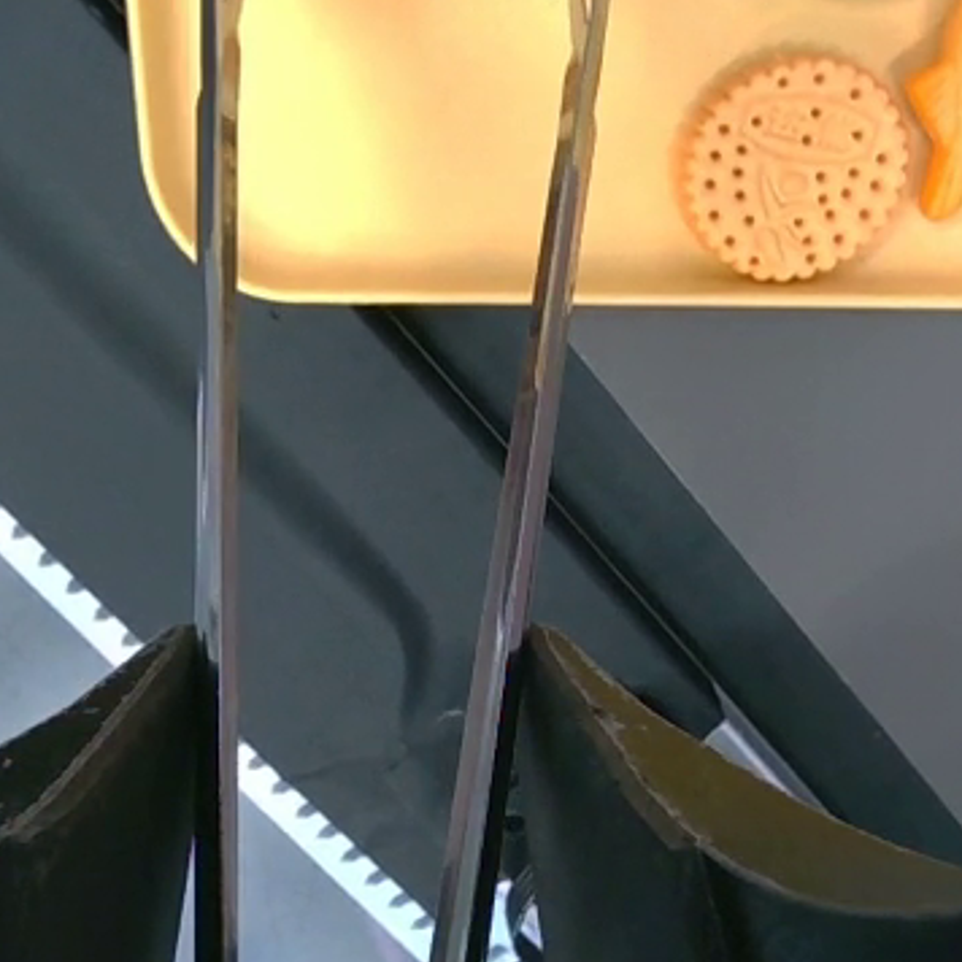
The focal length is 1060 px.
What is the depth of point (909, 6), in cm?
22.4
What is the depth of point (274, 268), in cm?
26.1
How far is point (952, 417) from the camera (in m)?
0.26
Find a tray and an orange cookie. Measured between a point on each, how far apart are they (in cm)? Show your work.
Tray: at (401, 85), depth ≈ 24.5 cm
Orange cookie: at (793, 166), depth ≈ 22.9 cm
Offset in the image plane ≈ 8.8 cm
Depth offset = 24.5 - 22.9 = 1.6 cm
Straight-line distance = √(offset in the image plane² + depth offset²) = √(8.8² + 1.6²) = 8.9 cm
